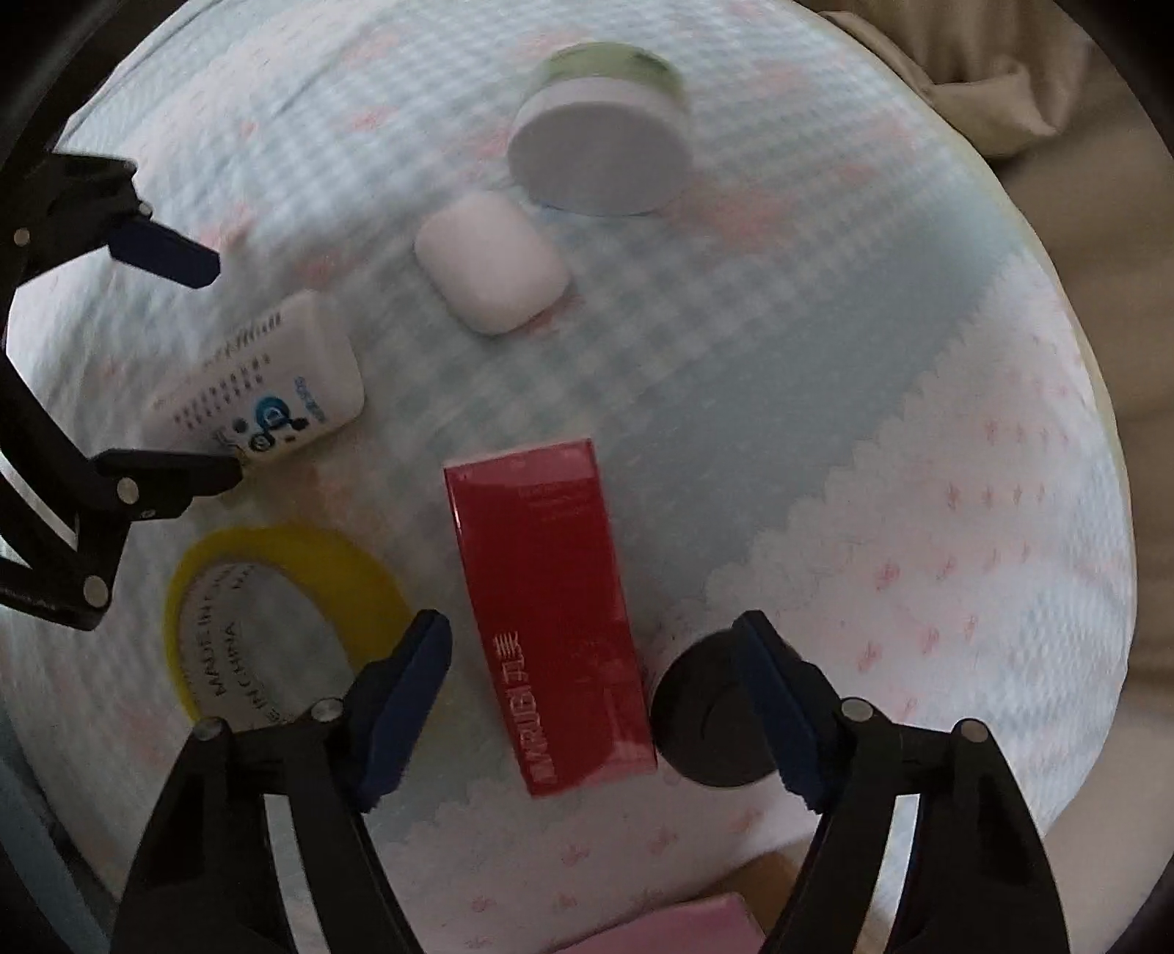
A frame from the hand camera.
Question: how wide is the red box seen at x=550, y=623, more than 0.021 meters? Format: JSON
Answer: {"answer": true}

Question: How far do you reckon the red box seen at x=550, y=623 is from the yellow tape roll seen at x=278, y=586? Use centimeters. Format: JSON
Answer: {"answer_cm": 11.0}

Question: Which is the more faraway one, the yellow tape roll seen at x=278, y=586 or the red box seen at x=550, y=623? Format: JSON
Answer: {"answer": "yellow tape roll"}

